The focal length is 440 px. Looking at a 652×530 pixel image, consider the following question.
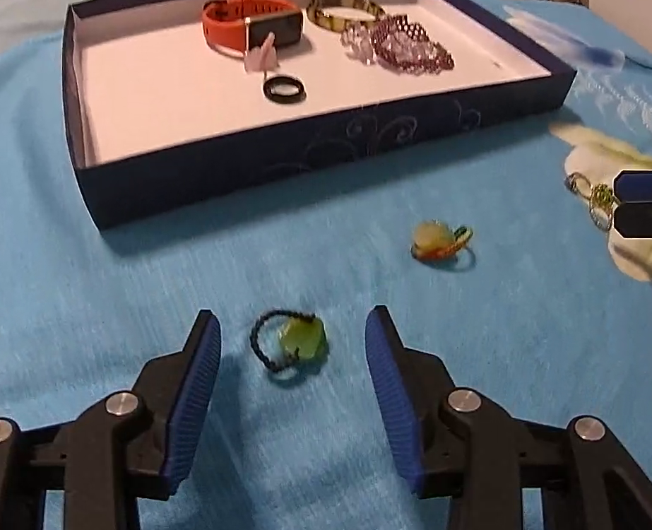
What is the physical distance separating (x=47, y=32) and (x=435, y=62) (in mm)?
401

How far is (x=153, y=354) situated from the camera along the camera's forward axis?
0.130 m

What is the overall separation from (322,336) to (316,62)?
0.595ft

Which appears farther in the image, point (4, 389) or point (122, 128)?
point (122, 128)

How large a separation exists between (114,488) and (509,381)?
130 millimetres

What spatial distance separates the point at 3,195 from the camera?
154mm

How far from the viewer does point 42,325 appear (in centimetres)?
12.6

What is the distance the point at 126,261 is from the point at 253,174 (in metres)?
0.062

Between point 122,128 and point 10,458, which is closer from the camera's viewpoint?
point 10,458

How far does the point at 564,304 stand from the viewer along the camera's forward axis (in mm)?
164

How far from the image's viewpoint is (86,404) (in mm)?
115

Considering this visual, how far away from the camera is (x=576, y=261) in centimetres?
18.0

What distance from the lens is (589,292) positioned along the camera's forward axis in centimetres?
17.0

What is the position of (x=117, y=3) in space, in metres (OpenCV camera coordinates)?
(-0.141, -0.176, 0.232)

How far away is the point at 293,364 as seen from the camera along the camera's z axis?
0.442ft

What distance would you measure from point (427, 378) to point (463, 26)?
1.050ft

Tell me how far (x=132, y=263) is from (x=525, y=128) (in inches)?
9.04

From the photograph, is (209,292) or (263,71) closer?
(209,292)

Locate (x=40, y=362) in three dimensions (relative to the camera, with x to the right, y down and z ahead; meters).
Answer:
(-0.092, 0.035, 0.119)

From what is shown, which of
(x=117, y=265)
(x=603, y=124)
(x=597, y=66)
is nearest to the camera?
(x=117, y=265)

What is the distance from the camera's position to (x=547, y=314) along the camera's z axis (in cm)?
16.0

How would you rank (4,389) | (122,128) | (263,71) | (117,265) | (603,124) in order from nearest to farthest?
1. (4,389)
2. (117,265)
3. (122,128)
4. (263,71)
5. (603,124)

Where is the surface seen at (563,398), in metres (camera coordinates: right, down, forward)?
(0.088, 0.052, 0.139)
